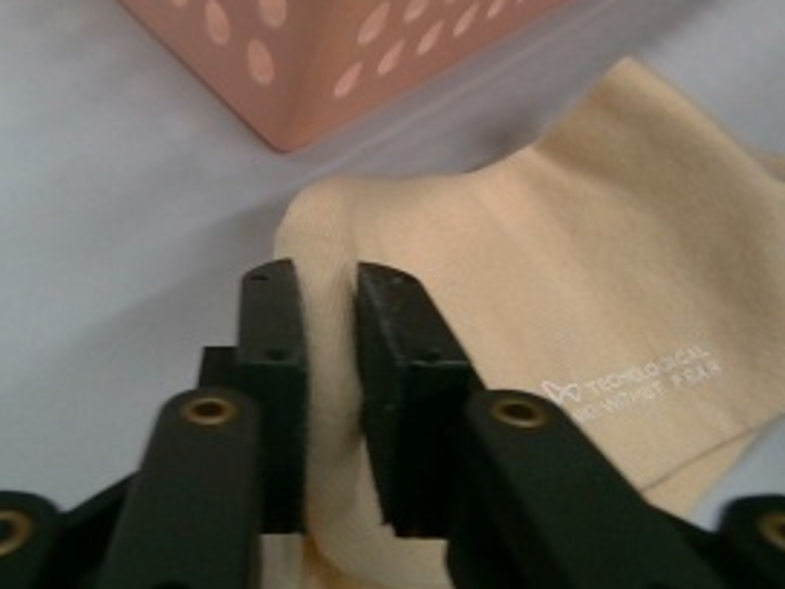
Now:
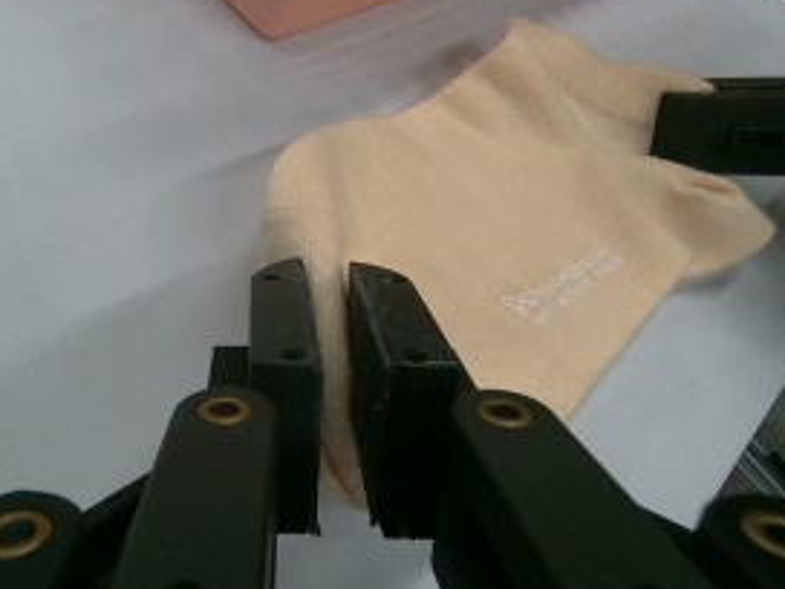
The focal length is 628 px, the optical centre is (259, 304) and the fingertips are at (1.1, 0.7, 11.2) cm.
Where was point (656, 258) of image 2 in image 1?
[774, 375]
